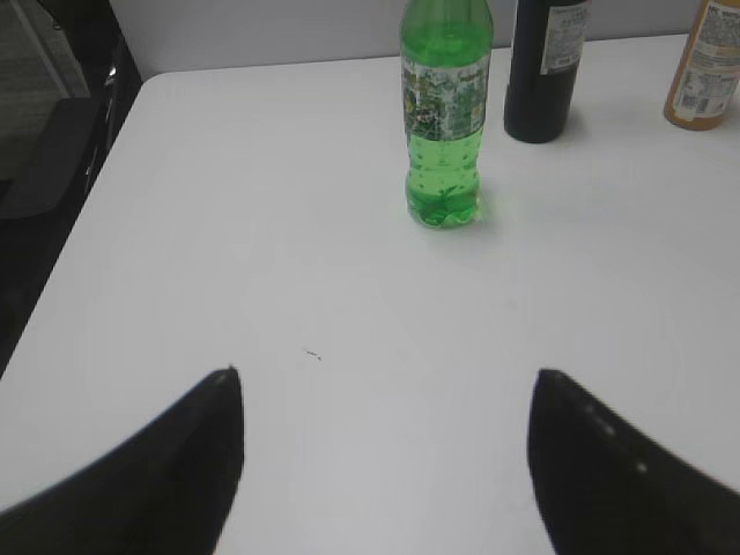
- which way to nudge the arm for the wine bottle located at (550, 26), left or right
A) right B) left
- A
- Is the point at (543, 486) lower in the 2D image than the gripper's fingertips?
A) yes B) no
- A
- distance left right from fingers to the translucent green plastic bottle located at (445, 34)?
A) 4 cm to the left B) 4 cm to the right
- B
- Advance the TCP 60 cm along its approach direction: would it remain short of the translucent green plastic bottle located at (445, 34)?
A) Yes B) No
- B
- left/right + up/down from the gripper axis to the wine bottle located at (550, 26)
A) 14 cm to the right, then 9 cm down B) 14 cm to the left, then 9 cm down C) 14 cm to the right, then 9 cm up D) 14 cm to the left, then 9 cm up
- C
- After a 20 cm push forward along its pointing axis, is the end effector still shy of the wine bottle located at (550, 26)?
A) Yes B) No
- A
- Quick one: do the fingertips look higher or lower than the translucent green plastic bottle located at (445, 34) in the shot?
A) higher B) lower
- B
